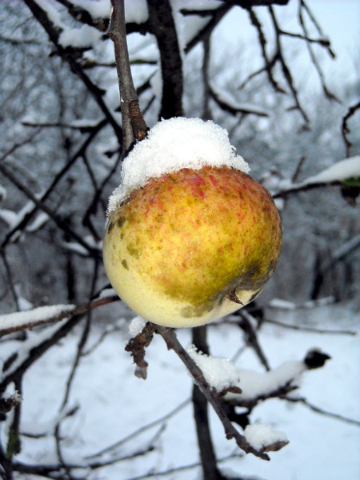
The actual distance between the snow clump at <175, 154> and the point at <82, 14> is close to 5in.
The actual distance between the point at <198, 213> and the snow-covered twig at <209, 393> is close to 3in.
Comparing the point at <82, 14> and the point at <131, 271>, the smaller distance from the camera belongs to the point at <131, 271>.
